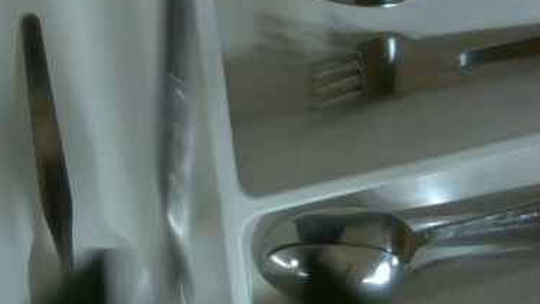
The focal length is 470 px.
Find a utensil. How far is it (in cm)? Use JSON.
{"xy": [42, 177], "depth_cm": 17.5}
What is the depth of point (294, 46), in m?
0.188
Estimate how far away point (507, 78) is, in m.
0.210
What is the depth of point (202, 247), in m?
0.168
